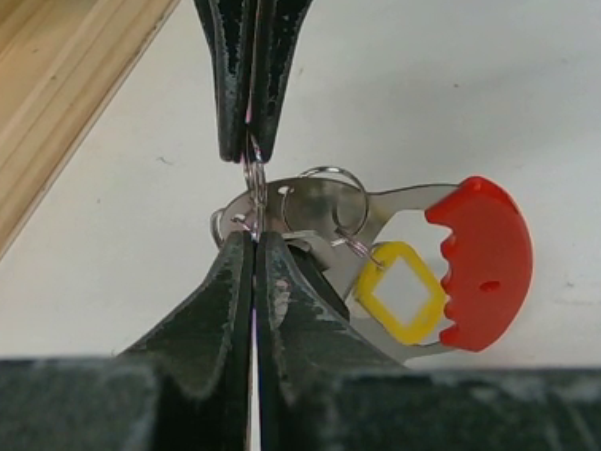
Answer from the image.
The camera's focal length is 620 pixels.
<question>Which one is deeper in the image, the spot at pixel <269, 213> or the spot at pixel <177, 345>? Reply in plain English.</question>
<answer>Of the spot at pixel <177, 345> and the spot at pixel <269, 213>, the one farther from the camera is the spot at pixel <269, 213>.</answer>
<question>nearer the camera? the spot at pixel <186, 332> or the spot at pixel <445, 59>
Reply in plain English.</question>
<answer>The nearer to the camera, of the spot at pixel <186, 332> and the spot at pixel <445, 59>, is the spot at pixel <186, 332>.</answer>
<question>How far do you reckon the spot at pixel <420, 37> is from the spot at pixel <293, 329>? Reply in plain English.</question>
<answer>The spot at pixel <420, 37> and the spot at pixel <293, 329> are 31.0 cm apart.</answer>
<question>What is the distance between the spot at pixel <269, 213> and the spot at pixel <445, 59>, measured point to point? Reply in plain English.</question>
<answer>Taking depth into account, the spot at pixel <269, 213> and the spot at pixel <445, 59> are 22.6 cm apart.</answer>
<question>Give an estimate of the distance between the spot at pixel <186, 332> and the spot at pixel <500, 237>. Reply in plain English.</question>
<answer>The estimated distance from the spot at pixel <500, 237> to the spot at pixel <186, 332> is 12.2 cm.</answer>
<question>depth check: the spot at pixel <293, 329> beyond the spot at pixel <420, 37>?</question>
<answer>No.</answer>
<question>For this image, determine the depth of the spot at pixel <500, 237>. Reply in plain English.</question>
<answer>Seen from the camera, the spot at pixel <500, 237> lies at a depth of 18.5 cm.</answer>
